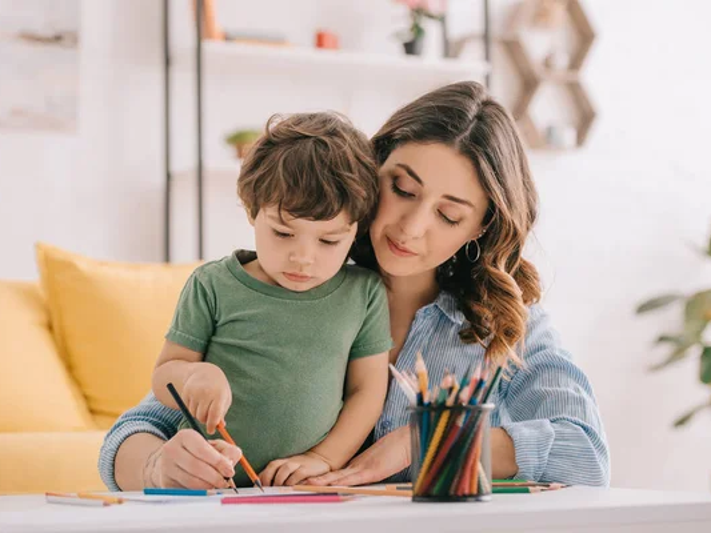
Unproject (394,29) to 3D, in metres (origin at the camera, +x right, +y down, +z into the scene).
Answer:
(0.14, -0.87, 3.83)

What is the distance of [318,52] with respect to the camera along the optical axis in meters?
3.53

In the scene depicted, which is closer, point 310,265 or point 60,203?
point 310,265

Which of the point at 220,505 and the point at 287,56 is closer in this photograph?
the point at 220,505

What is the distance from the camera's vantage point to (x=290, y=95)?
3.69 metres

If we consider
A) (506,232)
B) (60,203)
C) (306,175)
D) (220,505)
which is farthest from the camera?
(60,203)

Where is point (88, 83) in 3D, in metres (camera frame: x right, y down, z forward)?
(-0.88, -0.61, 3.46)

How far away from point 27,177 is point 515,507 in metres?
2.81

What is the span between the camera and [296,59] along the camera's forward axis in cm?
352

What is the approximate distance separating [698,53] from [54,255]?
9.39ft

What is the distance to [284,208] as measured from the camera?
1250 millimetres

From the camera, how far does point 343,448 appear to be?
130cm

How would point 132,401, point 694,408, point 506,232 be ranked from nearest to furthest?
point 506,232 < point 132,401 < point 694,408

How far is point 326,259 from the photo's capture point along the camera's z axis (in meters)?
1.29

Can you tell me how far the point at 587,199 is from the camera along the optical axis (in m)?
4.11

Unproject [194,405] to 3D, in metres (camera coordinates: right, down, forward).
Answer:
(-0.17, 0.15, 1.12)

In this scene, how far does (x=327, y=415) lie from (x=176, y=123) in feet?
7.96

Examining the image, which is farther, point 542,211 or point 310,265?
point 542,211

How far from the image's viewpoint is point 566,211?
4.08m

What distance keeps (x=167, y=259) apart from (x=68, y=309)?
804 mm

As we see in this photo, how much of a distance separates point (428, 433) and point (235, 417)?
1.30 ft

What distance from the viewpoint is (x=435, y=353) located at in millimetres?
1510

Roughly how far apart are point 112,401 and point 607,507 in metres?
1.98
